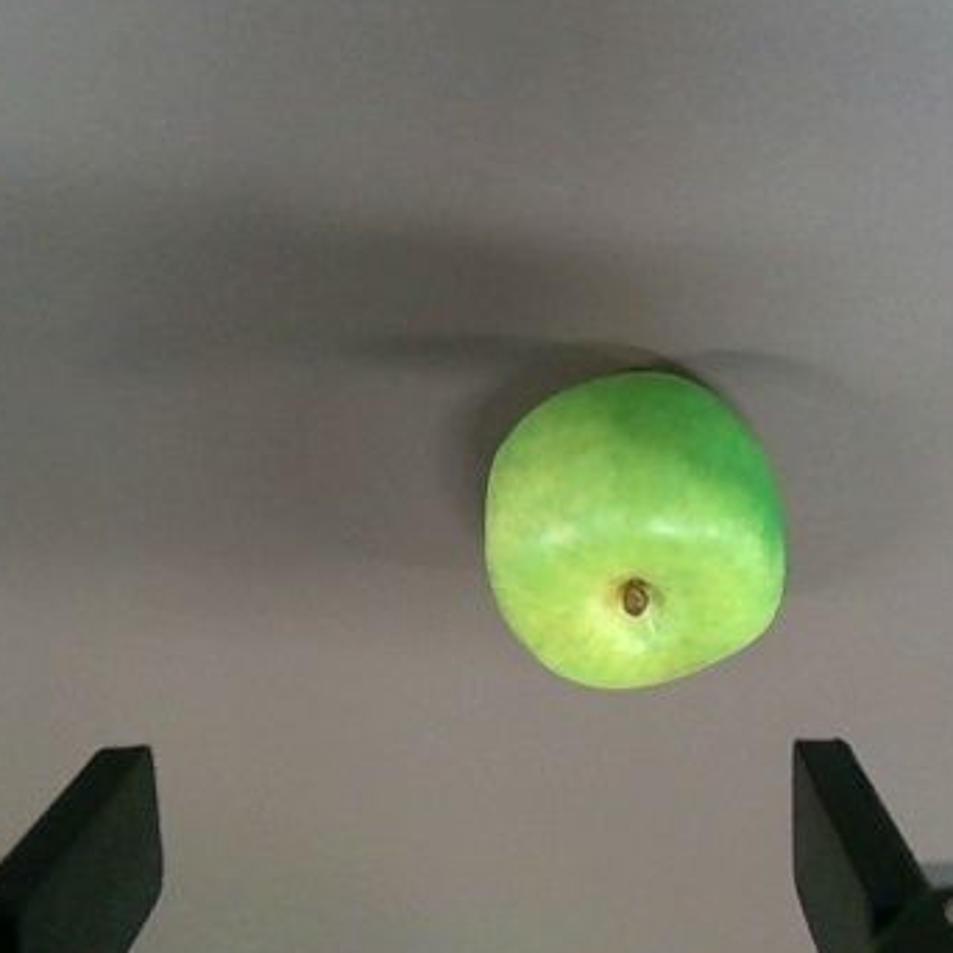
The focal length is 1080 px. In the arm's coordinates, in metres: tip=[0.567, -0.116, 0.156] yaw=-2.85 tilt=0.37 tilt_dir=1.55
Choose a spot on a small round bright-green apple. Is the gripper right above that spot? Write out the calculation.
Small round bright-green apple: at (631, 497)
Going straight down, the gripper lands at: (570, 327)
Error right in the picture ≈ 0.020 m
Error up in the picture ≈ -0.017 m
Picture right, in the arm's axes = (cos(yaw), sin(yaw)) = (cos(-2.85), sin(-2.85)) = (-0.958, -0.287)
Picture up, in the arm's axes = (-sin(yaw), cos(yaw)) = (0.287, -0.958)
Move = error right × picture right + error up × picture up = 0.020 × (-0.958, -0.287) + (-0.017) × (0.287, -0.958) = (-0.024, 0.011) m
Target = tip + move = (0.567, -0.116) + (-0.024, 0.011) = (0.543, -0.105) m
Length of the move = √((-0.024)² + 0.011²) = 0.026 m
Lined up (within 0.02 m)? 0.026 ≥ 0.02, so no
